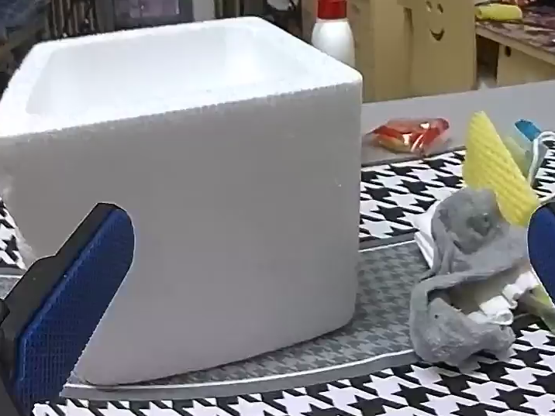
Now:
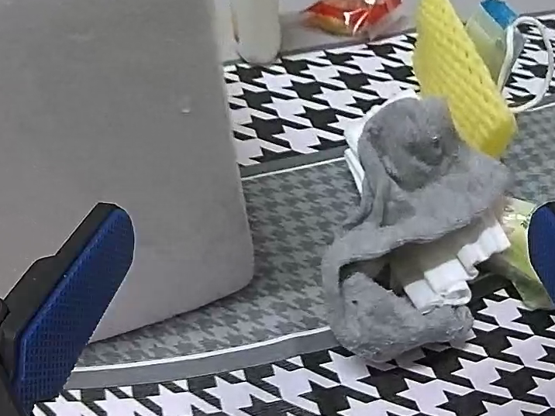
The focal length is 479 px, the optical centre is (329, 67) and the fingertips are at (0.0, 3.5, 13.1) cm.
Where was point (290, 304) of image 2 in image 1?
[380, 336]
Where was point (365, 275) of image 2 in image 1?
[443, 299]
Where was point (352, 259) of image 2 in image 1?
[435, 287]
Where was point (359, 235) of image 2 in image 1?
[435, 278]
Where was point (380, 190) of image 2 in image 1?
[446, 253]
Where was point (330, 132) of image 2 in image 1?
[400, 223]
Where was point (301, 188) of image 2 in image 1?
[381, 261]
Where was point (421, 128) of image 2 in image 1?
[476, 208]
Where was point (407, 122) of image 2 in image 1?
[466, 205]
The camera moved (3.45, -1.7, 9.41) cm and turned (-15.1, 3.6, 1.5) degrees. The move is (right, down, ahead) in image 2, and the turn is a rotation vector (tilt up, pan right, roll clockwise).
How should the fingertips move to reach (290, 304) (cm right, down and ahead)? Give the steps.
Same point in image 1: (380, 336)
Lens distortion: too large to triangulate
Depth ~ 19.6 cm
Right of the camera ~ -1.8 cm
Down from the camera ~ 10.7 cm
Offset = (right, down, depth) - fingertips = (-1.8, 10.7, 19.6) - (0.0, 3.5, 13.1) = (-1.8, 7.2, 6.5) cm
Is that point where the fingertips would close? no
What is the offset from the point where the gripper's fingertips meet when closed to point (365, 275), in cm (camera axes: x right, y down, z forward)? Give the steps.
Same point in image 1: (443, 299)
Lens distortion: too large to triangulate
Depth ~ 16.2 cm
Right of the camera ~ 1.3 cm
Down from the camera ~ 7.6 cm
Offset = (right, down, depth) - fingertips = (1.3, 7.6, 16.2) - (0.0, 3.5, 13.1) = (1.3, 4.1, 3.1) cm
Is that point where the fingertips would close? no
